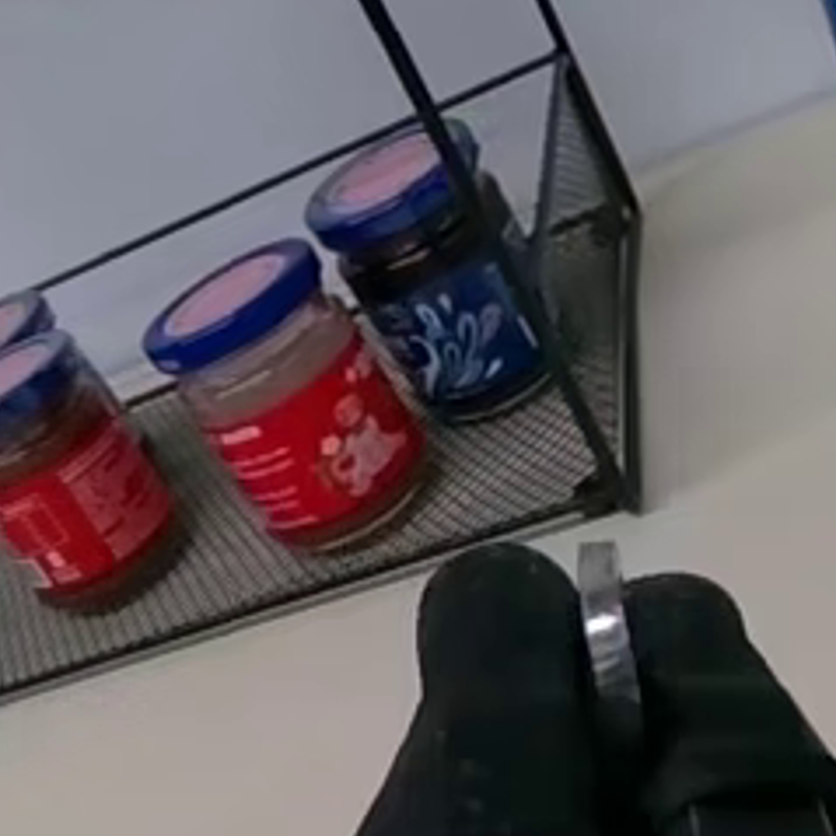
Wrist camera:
the jam jar near (288, 393) len (cm)	9.1
width (the jam jar near (288, 393)) (cm)	5.4
